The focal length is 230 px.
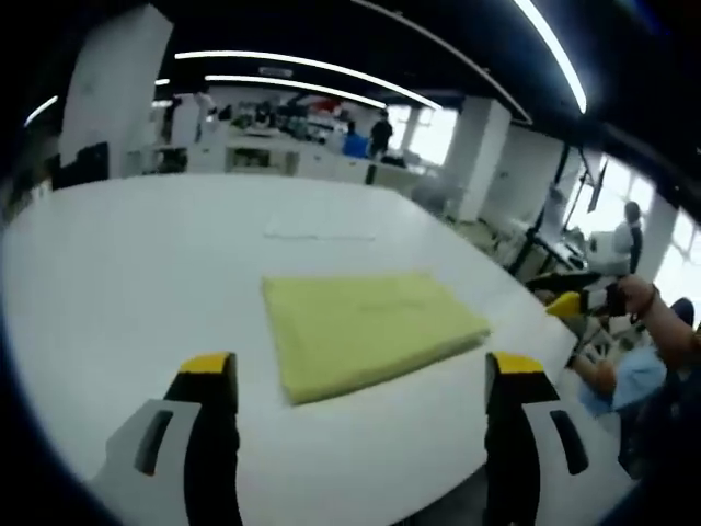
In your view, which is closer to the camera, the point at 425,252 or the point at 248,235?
the point at 248,235

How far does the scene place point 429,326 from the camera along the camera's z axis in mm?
392

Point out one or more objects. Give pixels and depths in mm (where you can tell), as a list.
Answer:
- white table (131,263)
- folded yellow garment (369,329): 354 mm

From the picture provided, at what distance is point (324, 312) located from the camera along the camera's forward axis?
0.360 m

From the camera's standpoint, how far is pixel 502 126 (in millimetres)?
3358

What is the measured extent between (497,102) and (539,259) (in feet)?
11.328

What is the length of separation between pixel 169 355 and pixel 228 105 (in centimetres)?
625.0

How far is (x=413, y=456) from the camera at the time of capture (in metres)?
0.188

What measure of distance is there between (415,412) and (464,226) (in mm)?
4252

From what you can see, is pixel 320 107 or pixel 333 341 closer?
pixel 333 341

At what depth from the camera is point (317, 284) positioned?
0.416 metres

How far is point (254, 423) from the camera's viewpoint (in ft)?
0.605

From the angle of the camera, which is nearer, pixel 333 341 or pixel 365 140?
pixel 333 341

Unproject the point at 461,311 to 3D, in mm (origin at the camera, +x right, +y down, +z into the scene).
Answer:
(214, 109, 449)

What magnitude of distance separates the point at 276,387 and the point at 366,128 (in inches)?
240.72

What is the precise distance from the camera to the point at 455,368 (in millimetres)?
316

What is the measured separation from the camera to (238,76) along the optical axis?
3756mm

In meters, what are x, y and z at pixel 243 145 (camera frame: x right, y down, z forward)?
(-1.138, -1.124, 1.900)
